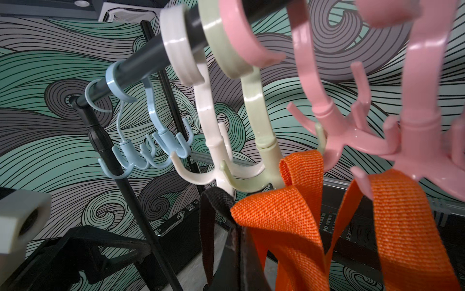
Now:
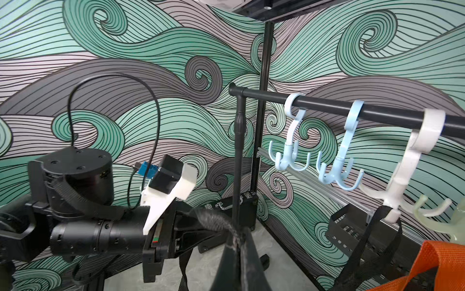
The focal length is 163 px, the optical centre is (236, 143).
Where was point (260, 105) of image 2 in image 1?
[171, 109]
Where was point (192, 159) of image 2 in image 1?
[108, 198]
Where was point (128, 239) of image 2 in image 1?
moved
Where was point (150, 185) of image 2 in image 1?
moved
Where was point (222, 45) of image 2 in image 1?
[92, 60]
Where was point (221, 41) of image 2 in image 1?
[87, 55]
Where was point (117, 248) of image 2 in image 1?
moved
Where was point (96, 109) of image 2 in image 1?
out of view
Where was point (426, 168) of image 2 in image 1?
[303, 111]
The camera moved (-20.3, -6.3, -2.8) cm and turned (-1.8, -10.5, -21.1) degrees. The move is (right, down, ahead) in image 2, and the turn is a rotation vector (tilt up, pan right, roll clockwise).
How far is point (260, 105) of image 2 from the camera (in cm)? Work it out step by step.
Same point in image 1: (171, 109)
Lens distortion: small
Corrected for the turn = (171, 109) rotated by (1.8, 10.5, 21.1) degrees = (219, 90)
Parallax in x = 219 - 260 = -41 px
Pixels from centre = 219 - 236 = -17 px
Depth = (focal length * move right - pixels from centre * move ahead) / parallax = (163 * (-20.3) - (-17) * (-2.8)) / (-41) = (-3308.9 - 47.6) / (-41) = -3356.5 / (-41) = 81.9 cm
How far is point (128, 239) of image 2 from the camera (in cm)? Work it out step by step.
Same point in image 1: it moved, so can't triangulate
Depth: about 21.0 cm
